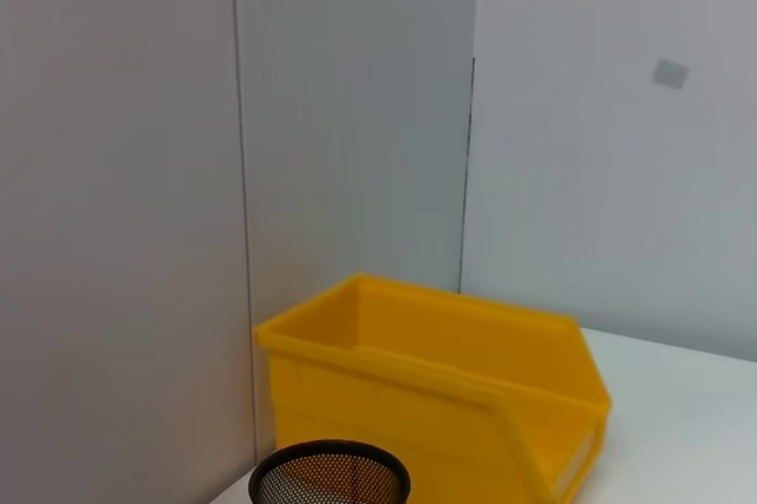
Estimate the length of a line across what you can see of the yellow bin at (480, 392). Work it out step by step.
True size ≈ 24.2 cm
Opposite edges: (270, 374), (602, 444)
Size in pixels = sqrt((602 - 270)^2 + (444 - 374)^2) = 339 px
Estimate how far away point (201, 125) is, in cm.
51.5
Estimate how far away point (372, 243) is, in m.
0.751
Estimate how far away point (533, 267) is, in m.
0.938
